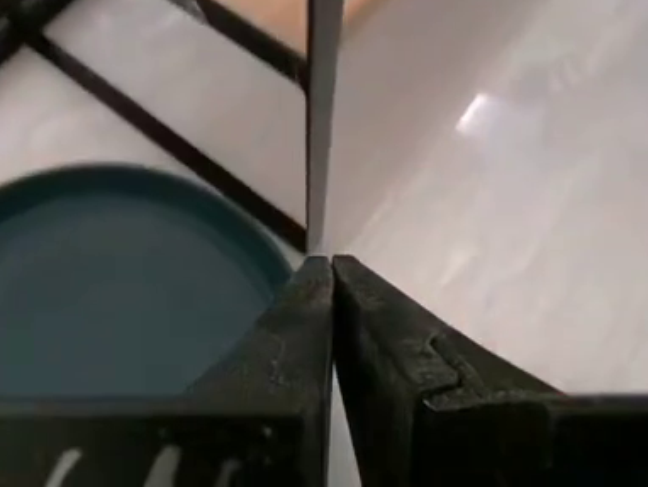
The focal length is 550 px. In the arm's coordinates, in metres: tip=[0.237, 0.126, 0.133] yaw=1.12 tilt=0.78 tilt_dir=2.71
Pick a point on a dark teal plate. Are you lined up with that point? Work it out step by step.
Dark teal plate: pixel (26, 319)
Going straight down, the gripper lands at: (312, 365)
Gap right in the picture: about -0.129 m
Gap up in the picture: about 0.020 m
Picture right, in the arm's axes = (cos(yaw), sin(yaw)) = (cos(1.12), sin(1.12)) = (0.436, 0.900)
Picture up, in the arm's axes = (-sin(yaw), cos(yaw)) = (-0.900, 0.436)
Move = gap right * picture right + gap up * picture up = -0.129 * (0.436, 0.900) + 0.020 * (-0.900, 0.436) = (-0.074, -0.107) m
Goal = tip + move = (0.237, 0.126) + (-0.074, -0.107) = (0.163, 0.019) m
Distance to move = sqrt((-0.074)^2 + (-0.107)^2) = 0.130 m
Lined up (within 0.02 m)? 0.130 >= 0.02, so no
